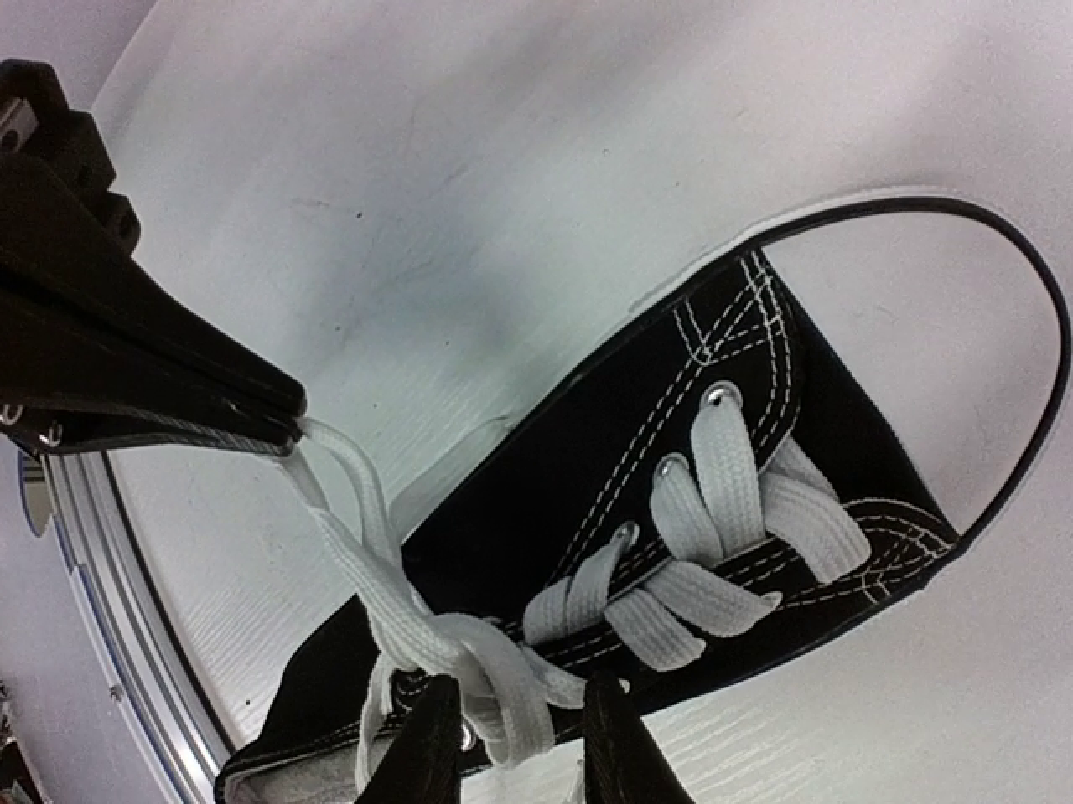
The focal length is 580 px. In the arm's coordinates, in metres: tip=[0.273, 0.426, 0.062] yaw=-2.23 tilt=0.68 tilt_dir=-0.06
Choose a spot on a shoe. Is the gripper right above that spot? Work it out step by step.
Shoe: pixel (761, 468)
Where the gripper would land: (536, 691)
Error right in the picture ~ 0.037 m
Error up in the picture ~ 0.039 m
Picture right, in the arm's axes = (cos(yaw), sin(yaw)) = (cos(-2.23), sin(-2.23)) = (-0.612, -0.790)
Picture up, in the arm's axes = (-sin(yaw), cos(yaw)) = (0.790, -0.612)
Move = error right * picture right + error up * picture up = 0.037 * (-0.612, -0.790) + 0.039 * (0.790, -0.612) = (0.008, -0.053) m
Goal = tip + move = (0.273, 0.426) + (0.008, -0.053) = (0.281, 0.373) m
Distance to move = sqrt(0.008**2 + (-0.053)**2) = 0.054 m
Lined up (within 0.02 m)? 0.054 >= 0.02, so no
